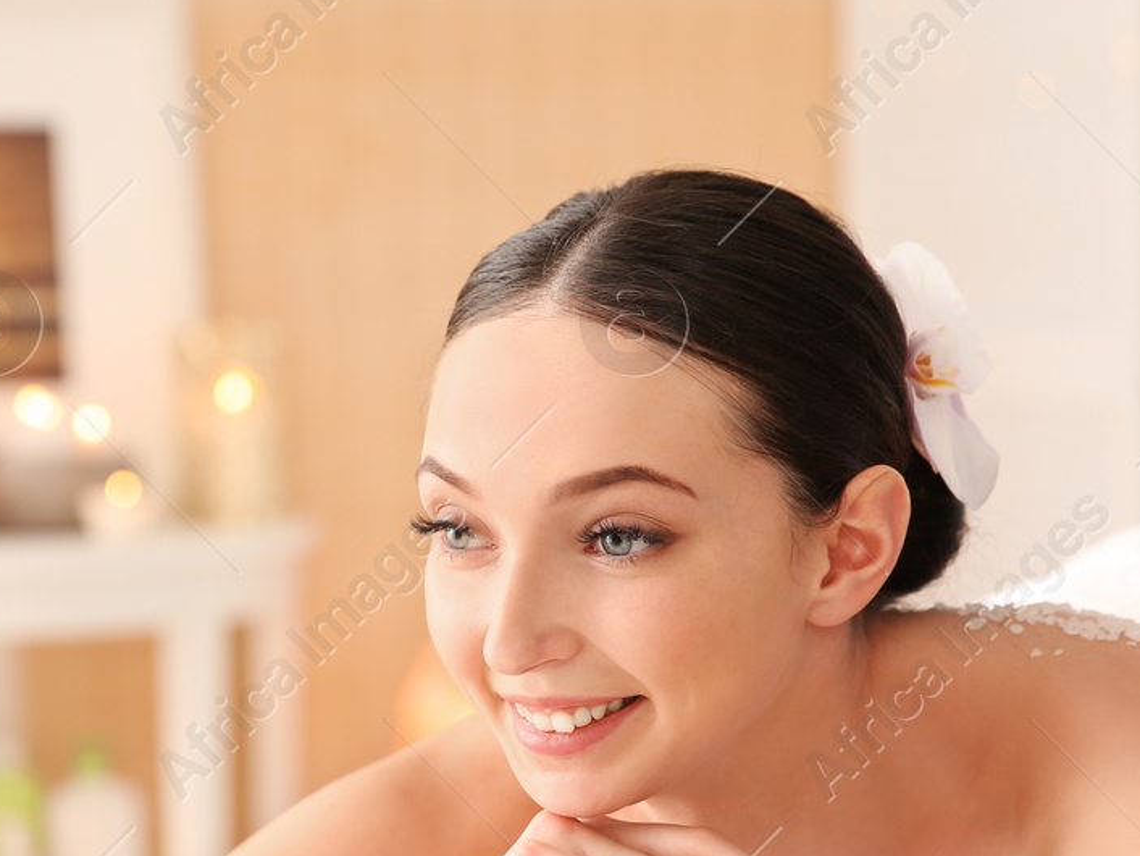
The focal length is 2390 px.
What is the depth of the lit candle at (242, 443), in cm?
304.7
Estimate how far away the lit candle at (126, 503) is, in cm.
292.0
